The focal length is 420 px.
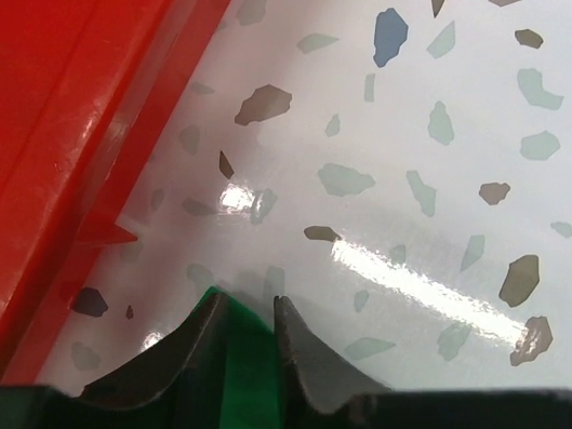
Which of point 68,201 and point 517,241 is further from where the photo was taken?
point 517,241

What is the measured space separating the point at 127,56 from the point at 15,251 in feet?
0.149

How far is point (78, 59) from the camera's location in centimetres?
8.4

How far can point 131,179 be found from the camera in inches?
6.00

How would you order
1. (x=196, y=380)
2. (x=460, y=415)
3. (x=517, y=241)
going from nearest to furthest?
1. (x=460, y=415)
2. (x=196, y=380)
3. (x=517, y=241)

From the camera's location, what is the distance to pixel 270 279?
15.9cm

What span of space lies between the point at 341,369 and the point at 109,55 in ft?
0.254

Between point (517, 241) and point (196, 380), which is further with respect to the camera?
point (517, 241)

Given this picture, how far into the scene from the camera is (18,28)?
0.524 ft

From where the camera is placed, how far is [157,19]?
8.5cm

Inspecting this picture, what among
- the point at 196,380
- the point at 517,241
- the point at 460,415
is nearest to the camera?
the point at 460,415

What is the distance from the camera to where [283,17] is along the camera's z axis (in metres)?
0.163

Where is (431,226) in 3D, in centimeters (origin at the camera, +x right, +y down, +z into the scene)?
(5.4, 0.5, 15.8)

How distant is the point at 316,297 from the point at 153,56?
103mm

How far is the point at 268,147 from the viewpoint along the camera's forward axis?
161mm

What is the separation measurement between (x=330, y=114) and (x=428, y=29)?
0.158ft

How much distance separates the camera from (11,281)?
0.083m

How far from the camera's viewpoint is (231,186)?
0.529 ft

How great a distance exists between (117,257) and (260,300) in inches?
2.30

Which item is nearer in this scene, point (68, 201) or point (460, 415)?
point (460, 415)

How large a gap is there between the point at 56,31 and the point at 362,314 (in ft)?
0.518

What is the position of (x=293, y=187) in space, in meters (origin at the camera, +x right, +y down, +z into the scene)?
(0.003, -0.010, 0.161)

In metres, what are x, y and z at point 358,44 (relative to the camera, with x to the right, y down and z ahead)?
(0.027, -0.064, 0.162)
